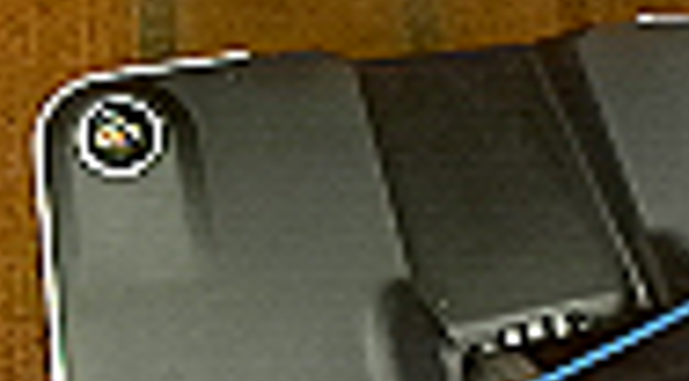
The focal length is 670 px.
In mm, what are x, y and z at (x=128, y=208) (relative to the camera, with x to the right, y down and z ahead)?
(-137, 12, 424)

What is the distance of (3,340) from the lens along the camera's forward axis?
655 mm

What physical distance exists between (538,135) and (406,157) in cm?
11.6

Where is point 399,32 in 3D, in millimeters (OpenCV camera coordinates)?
(69, -197, 834)

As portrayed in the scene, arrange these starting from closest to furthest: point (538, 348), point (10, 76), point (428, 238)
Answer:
point (538, 348) < point (428, 238) < point (10, 76)

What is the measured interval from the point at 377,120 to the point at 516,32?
44.1cm

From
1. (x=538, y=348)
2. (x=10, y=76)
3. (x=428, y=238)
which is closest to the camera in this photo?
(x=538, y=348)

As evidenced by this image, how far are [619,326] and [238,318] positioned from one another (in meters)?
0.253

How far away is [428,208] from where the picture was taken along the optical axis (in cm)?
48.7

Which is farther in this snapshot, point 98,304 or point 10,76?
point 10,76

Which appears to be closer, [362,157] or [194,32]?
[362,157]

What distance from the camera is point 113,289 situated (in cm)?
40.6

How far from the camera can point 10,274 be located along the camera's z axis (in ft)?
2.195

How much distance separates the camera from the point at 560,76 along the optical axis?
551 millimetres

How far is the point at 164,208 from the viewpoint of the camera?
16.84 inches

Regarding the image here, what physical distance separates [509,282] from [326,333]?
0.474 feet

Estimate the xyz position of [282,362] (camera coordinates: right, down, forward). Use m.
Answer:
(-0.038, 0.105, 0.403)

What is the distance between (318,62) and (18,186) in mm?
387

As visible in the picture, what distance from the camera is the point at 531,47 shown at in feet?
1.895

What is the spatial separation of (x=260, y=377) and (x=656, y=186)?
33.2cm

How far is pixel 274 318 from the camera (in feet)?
1.354

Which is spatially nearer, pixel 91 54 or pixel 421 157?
pixel 421 157

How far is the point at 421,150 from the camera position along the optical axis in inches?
20.04
